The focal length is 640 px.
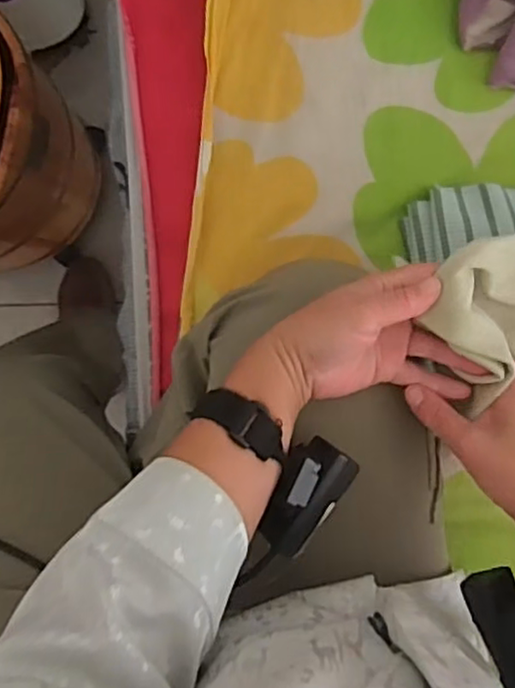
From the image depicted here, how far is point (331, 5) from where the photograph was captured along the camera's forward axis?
57.9 centimetres

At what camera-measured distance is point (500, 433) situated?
411 millimetres

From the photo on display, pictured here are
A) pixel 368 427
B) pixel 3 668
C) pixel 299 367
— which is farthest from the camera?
pixel 368 427

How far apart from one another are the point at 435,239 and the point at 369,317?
8.44 inches

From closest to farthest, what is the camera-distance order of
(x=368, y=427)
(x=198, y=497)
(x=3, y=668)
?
(x=3, y=668) → (x=198, y=497) → (x=368, y=427)

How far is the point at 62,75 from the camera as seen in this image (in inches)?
42.23

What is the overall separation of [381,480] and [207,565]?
17.8cm

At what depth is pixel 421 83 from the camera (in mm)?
579

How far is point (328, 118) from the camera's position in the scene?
1.923 ft

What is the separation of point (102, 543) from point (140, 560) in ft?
0.071

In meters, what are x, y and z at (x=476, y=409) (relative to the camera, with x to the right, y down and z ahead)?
(0.149, 0.044, 0.429)

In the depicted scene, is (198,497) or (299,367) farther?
(299,367)

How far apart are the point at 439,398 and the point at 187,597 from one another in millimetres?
203

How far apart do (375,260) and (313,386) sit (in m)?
0.220

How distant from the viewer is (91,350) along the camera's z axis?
2.635 ft

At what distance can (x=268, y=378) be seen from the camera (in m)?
0.397

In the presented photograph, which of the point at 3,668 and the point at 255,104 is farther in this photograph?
the point at 255,104

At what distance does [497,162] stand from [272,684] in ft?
1.596

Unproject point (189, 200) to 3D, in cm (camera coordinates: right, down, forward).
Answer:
(-6.2, -13.7, 60.0)

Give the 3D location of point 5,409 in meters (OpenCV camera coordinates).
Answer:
(-0.216, 0.053, 0.601)

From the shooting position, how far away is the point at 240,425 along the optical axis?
38.4cm

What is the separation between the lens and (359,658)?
33.6cm
